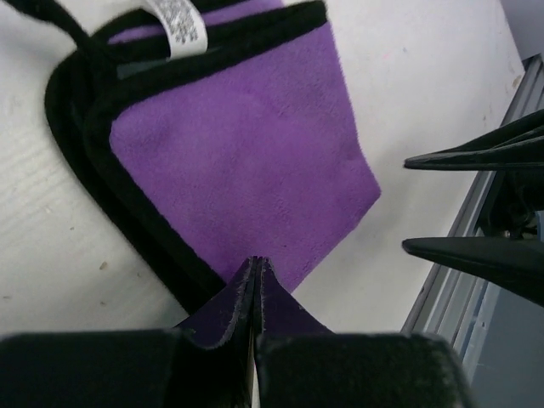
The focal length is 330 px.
### Which one is deeper in the image, the point at 386,200 or the point at 438,27?
the point at 438,27

### Distance of the point at 450,248 from the lens?
17cm

### What's the camera depth reading for the point at 424,298?
28cm

### Depth-wise, the point at 364,104 or the point at 138,166: which comes first?
the point at 138,166

### Estimate how far from the lens the point at 238,181 is.
17cm

